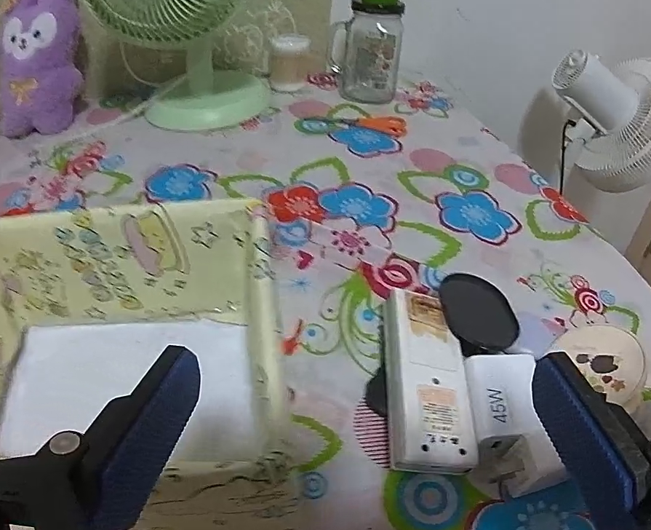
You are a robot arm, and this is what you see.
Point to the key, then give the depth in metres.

Not in frame

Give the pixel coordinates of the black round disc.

(478, 316)

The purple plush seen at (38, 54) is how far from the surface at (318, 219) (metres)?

0.435

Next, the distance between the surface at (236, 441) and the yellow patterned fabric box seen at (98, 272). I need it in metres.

0.126

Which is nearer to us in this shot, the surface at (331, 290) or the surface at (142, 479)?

surface at (142, 479)

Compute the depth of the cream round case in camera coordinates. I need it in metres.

0.239

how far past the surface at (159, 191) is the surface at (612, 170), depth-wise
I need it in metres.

0.248

